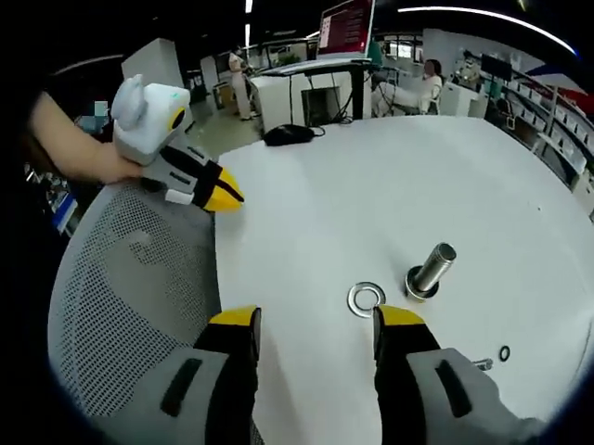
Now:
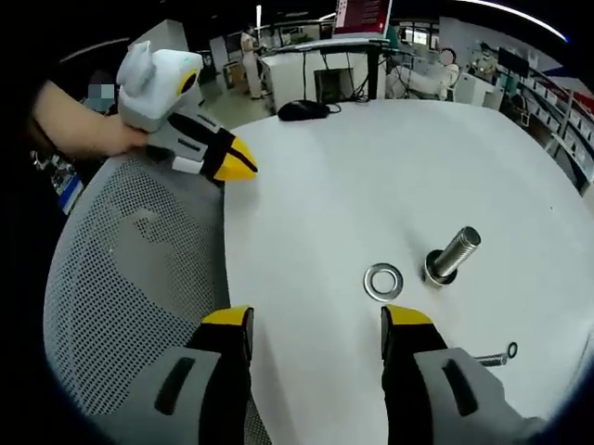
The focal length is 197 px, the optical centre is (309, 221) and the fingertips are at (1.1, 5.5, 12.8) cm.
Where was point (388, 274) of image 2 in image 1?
[371, 291]
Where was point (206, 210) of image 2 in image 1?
[198, 237]
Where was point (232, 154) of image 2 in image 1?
[220, 186]
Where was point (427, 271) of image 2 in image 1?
[408, 287]
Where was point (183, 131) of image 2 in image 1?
[174, 164]
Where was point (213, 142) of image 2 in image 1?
[202, 175]
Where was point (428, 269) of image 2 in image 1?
[409, 285]
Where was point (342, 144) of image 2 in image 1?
[325, 168]
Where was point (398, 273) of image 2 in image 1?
[380, 291]
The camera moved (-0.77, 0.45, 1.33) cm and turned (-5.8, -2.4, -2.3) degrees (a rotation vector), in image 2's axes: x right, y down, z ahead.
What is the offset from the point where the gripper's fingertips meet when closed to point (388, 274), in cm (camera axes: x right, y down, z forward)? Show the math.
Same point in image 1: (371, 291)
Lens distortion: too large to triangulate
Depth by eye ≈ 16.4 cm
Right of the camera ≈ 7.2 cm
Down from the camera ≈ 4.8 cm
Offset = (right, down, depth) − fingertips = (7.2, 4.8, 16.4) − (1.1, 5.5, 12.8) = (6.1, -0.7, 3.6) cm
Between the fingers? no
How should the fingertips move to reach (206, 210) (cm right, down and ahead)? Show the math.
Same point in image 1: (198, 237)
Lens distortion: too large to triangulate
Depth by eye ≈ 22.9 cm
Right of the camera ≈ -13.3 cm
Down from the camera ≈ -1.4 cm
Offset = (right, down, depth) − fingertips = (-13.3, -1.4, 22.9) − (1.1, 5.5, 12.8) = (-14.4, -6.9, 10.1) cm
Between the fingers? no
